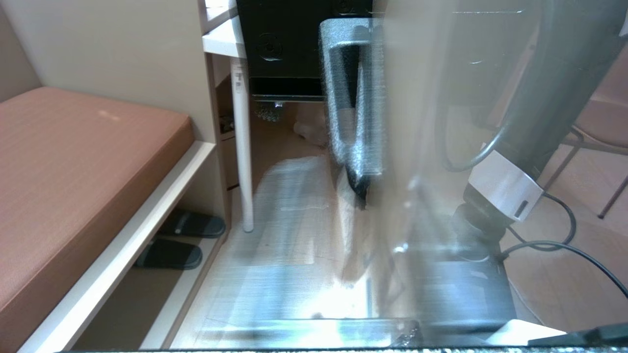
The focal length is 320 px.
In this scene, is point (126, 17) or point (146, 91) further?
point (146, 91)

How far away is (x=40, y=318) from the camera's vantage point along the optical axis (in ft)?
1.62

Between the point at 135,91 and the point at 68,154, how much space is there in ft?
0.84

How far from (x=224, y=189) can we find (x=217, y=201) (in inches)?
2.14

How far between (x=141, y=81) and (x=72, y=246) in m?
0.47

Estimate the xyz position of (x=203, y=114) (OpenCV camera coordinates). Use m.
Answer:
(-0.301, -0.179, 0.858)

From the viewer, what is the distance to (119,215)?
633 mm

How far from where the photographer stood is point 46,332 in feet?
1.62

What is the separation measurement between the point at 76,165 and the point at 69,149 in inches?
2.62

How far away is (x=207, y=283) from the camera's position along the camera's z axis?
40.21 inches

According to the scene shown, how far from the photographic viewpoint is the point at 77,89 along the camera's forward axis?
0.87m

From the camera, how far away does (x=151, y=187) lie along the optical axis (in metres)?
0.73

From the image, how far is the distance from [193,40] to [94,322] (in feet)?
2.53

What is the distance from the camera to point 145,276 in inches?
37.66

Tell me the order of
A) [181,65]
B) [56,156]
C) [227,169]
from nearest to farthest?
[56,156] < [181,65] < [227,169]

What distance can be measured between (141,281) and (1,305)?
53.2 centimetres

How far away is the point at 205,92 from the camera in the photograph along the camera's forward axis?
2.664 ft

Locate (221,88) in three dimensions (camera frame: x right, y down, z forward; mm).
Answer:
(-253, -252, 862)

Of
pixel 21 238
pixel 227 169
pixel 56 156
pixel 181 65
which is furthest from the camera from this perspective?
pixel 227 169

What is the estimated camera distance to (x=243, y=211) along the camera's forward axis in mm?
1141

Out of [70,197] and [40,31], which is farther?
[40,31]

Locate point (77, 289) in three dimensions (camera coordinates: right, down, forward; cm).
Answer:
(-41.4, 19.1, 54.8)
